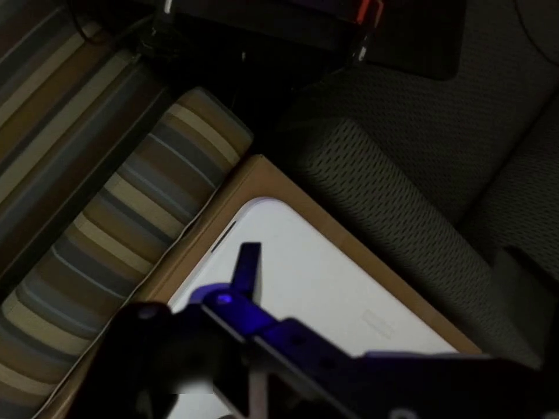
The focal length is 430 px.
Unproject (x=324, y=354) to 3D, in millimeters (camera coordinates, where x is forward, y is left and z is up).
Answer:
(87, -9, -30)

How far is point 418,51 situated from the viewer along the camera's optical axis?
618 millimetres

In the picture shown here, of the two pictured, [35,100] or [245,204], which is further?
[35,100]

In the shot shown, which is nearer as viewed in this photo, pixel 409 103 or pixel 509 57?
pixel 409 103

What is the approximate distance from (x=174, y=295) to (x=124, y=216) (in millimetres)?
132

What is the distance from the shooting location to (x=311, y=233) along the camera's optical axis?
2.136 feet

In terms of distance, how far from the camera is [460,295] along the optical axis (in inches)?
33.45

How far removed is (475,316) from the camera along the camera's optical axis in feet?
2.87

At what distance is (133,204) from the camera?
0.61 metres

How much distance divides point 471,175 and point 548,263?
10.99 inches

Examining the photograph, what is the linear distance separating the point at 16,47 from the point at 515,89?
1093mm

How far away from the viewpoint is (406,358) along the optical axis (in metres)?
0.09

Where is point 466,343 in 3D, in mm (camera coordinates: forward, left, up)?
(838, -376, -269)

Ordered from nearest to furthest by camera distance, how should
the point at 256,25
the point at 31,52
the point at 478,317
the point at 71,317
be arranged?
the point at 256,25, the point at 71,317, the point at 31,52, the point at 478,317

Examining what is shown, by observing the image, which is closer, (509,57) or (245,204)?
(245,204)

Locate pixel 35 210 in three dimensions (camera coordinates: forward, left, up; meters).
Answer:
(0.752, 0.414, -0.003)

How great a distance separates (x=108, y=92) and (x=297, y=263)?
45.6cm

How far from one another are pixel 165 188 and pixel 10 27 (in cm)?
38.8

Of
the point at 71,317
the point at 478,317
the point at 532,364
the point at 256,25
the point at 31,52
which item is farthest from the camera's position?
the point at 532,364

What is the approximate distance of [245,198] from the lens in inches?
25.35

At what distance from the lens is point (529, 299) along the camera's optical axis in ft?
0.43

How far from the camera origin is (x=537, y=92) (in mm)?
1100

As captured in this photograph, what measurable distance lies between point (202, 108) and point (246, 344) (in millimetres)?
581
